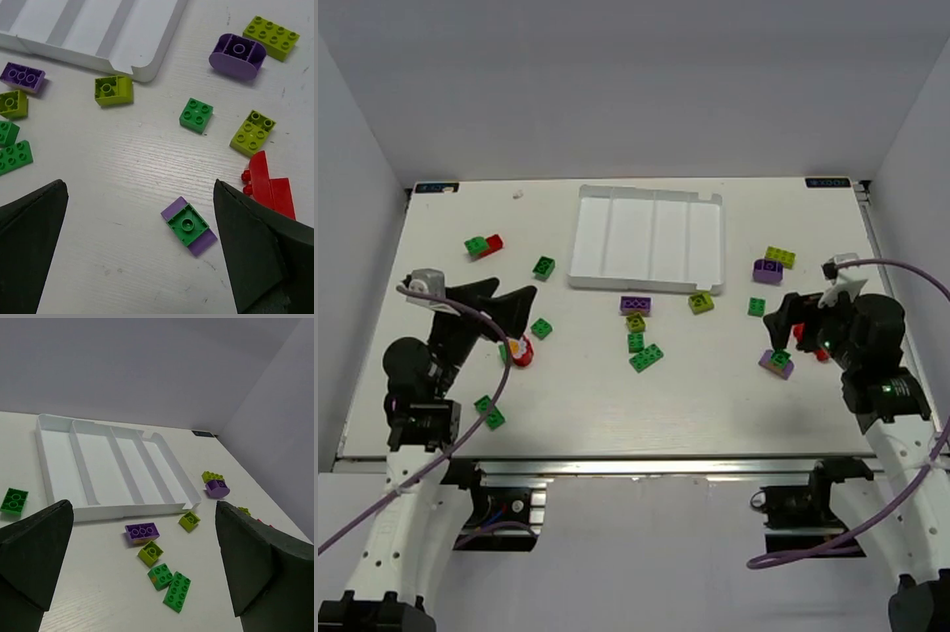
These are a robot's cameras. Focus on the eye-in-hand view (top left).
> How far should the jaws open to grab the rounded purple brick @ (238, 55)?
0.06m wide.
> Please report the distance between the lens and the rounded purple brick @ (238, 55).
Roughly 0.33m from the viewpoint.
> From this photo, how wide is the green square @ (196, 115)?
0.03m, roughly.
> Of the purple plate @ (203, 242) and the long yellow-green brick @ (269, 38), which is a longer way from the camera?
The farther one is the long yellow-green brick.
